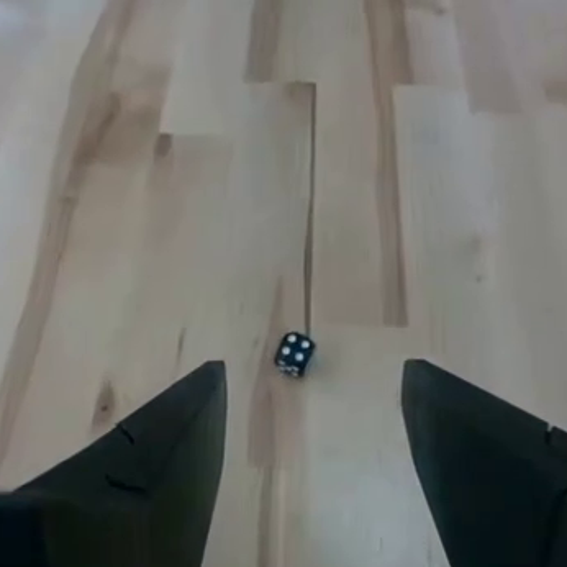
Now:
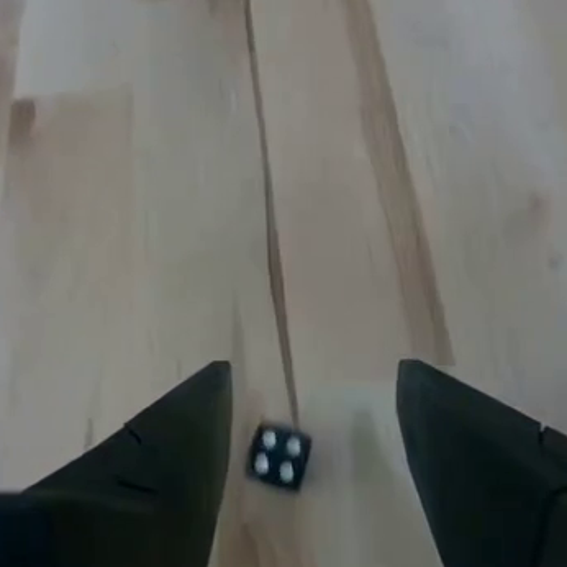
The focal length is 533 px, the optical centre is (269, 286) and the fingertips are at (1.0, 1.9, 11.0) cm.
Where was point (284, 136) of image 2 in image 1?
[325, 181]
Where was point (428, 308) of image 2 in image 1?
[398, 291]
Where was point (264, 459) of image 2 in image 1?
[286, 352]
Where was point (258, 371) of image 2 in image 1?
[287, 308]
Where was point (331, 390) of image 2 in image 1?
[332, 325]
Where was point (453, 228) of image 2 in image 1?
[421, 248]
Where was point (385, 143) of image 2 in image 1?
[388, 194]
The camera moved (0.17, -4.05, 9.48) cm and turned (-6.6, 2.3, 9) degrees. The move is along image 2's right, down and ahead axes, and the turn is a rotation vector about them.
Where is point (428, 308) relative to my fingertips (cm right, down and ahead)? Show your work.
Match in image 1: (398, 291)
Lens distortion: small
With the camera's turn undone = (398, 291) rotated by (6.6, -2.3, -9) degrees = (371, 211)
Shift in y = 211 - 308 = -97 px
Pixels from centre = 211 - 286 = -75 px
Depth = (focal length * move down - pixels from centre * move ahead) / shift = (533 * (-4.05) - (-75) * 9.48) / (-97) = (-2158.65 - (-711)) / (-97) = -1447.65 / (-97) = 14.9 cm
Right of the camera = (x - centre x) * depth / focal length = (428 - 269) * 14.9 / 533 = 4.4 cm
Down from the camera = (y - centre y) * depth / focal length = (308 - 286) * 14.9 / 533 = 0.6 cm
From the fingertips = (right, down, depth) - fingertips = (4.4, 0.6, 14.9) - (1.0, 1.9, 11.0) = (3.4, -1.3, 3.9) cm
Would closing now pinch that exact spot? no
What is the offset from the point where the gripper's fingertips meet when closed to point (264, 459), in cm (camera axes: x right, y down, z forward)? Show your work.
Match in image 1: (286, 352)
Lens distortion: small
With the camera's turn undone = (286, 352) rotated by (6.6, -2.3, -9) degrees = (270, 289)
Shift in y = 289 - 459 = -170 px
Pixels from centre = 289 - 286 = 3 px
Depth = (focal length * move down - pixels from centre * move ahead) / shift = (533 * (-4.05) - 3 * 9.48) / (-170) = (-2158.65 - 28.44) / (-170) = -2187.09 / (-170) = 12.9 cm
Right of the camera = (x - centre x) * depth / focal length = (264 - 269) * 12.9 / 533 = -0.1 cm
Down from the camera = (y - centre y) * depth / focal length = (459 - 286) * 12.9 / 533 = 4.2 cm
From the fingertips = (right, down, depth) - fingertips = (-0.1, 4.2, 12.9) - (1.0, 1.9, 11.0) = (-1.1, 2.3, 1.9) cm
Would closing now pinch that exact spot? no
